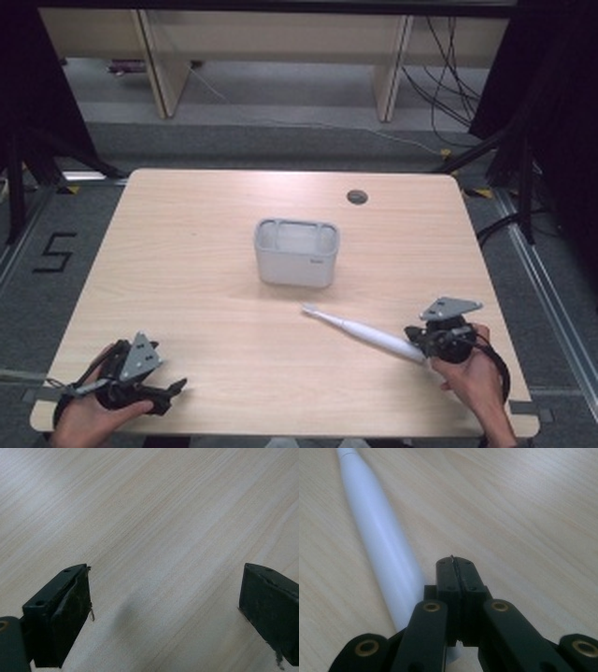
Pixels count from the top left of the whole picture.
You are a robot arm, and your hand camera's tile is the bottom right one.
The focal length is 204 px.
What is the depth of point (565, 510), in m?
0.158
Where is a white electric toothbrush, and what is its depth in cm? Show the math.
Location: (381, 547)
Endpoints: (363, 541), (400, 527)
Apparent size = sqrt((400 - 363)**2 + (541 - 527)**2) = 40 px
Physical size ~ 2.5 cm
Depth = focal length * physical size / apparent size = 204 * 2.5 / 40 = 12.8 cm
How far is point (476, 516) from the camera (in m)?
0.151
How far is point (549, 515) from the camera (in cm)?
15.5
